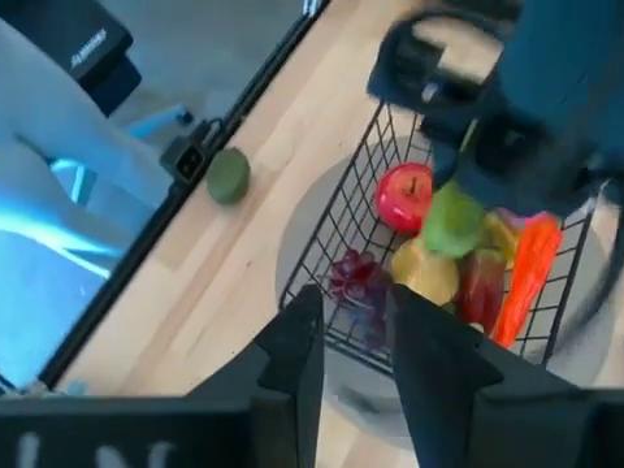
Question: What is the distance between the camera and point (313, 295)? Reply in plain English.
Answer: From where the picture was taken, point (313, 295) is about 100 mm away.

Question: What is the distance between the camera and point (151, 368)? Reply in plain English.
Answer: From where the picture was taken, point (151, 368) is about 495 mm away.

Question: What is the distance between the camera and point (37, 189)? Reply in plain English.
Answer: From where the picture was taken, point (37, 189) is about 822 mm away.

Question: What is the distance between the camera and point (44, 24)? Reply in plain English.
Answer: From where the picture was taken, point (44, 24) is about 1074 mm away.

